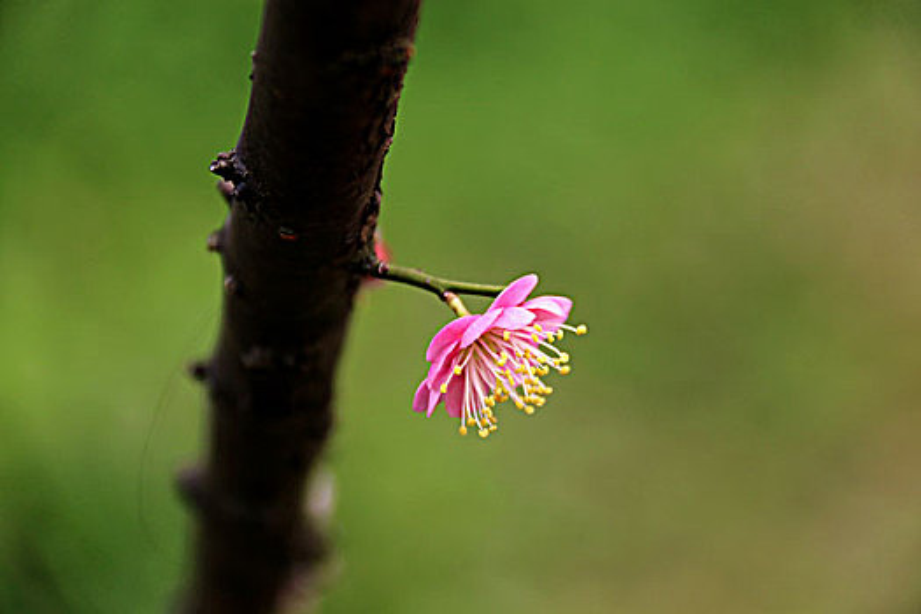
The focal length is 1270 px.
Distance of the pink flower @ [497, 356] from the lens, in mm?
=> 177 millimeters or so.
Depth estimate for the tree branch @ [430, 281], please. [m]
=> Depth: 0.150 meters.
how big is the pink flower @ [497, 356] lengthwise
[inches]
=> Looks like 1.0 inches.
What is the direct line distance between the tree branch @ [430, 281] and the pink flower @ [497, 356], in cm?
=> 3.0 centimeters or so.
